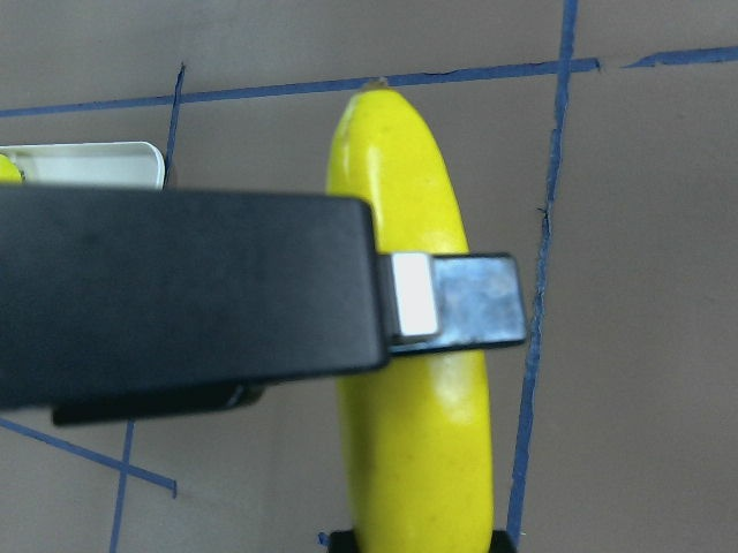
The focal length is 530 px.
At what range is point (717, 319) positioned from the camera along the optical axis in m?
0.34

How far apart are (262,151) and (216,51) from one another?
0.13 m

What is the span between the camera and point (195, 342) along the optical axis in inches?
3.07

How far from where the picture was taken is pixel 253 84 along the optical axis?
532mm

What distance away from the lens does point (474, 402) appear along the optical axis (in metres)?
0.13

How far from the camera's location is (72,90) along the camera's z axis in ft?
2.16

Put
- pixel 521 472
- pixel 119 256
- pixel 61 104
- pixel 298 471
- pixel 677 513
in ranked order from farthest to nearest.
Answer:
pixel 61 104
pixel 298 471
pixel 521 472
pixel 677 513
pixel 119 256

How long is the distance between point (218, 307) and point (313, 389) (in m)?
0.40

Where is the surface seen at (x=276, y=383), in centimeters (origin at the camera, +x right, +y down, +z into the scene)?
(-1.5, 1.7, 8.4)

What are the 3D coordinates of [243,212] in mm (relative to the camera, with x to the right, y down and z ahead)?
(-20, -10, 85)

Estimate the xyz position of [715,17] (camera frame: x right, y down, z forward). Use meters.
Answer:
(0.234, -0.174, 0.359)

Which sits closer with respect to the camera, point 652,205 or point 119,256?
point 119,256

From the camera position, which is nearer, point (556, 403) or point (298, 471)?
point (556, 403)

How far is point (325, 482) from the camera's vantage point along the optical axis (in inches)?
17.90

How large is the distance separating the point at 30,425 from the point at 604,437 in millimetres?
628

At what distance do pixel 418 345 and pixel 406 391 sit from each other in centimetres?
2.2

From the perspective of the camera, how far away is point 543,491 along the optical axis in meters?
0.38

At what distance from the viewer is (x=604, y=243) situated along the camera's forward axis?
377 millimetres

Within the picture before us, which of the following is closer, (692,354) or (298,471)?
(692,354)

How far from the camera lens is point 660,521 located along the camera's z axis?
1.135 ft

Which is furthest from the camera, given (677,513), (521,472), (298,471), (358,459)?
(298,471)

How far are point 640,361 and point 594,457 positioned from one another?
7.4 centimetres
